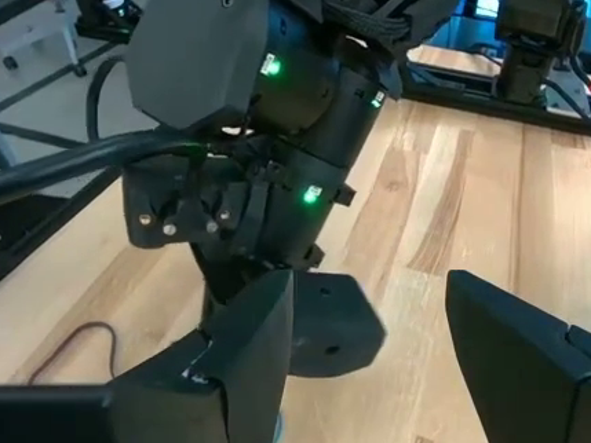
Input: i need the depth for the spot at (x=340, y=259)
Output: It's about 37 cm away.
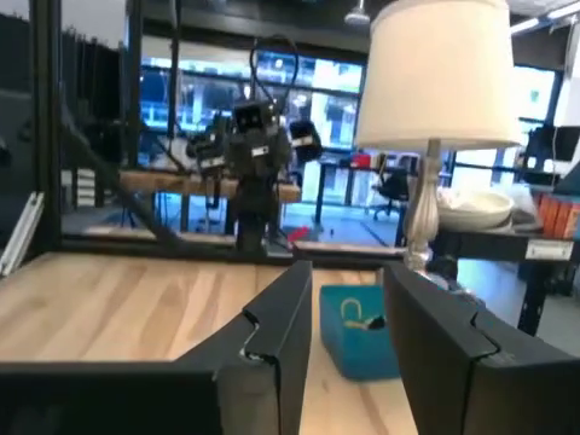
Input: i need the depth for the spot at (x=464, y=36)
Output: It's about 51 cm away.
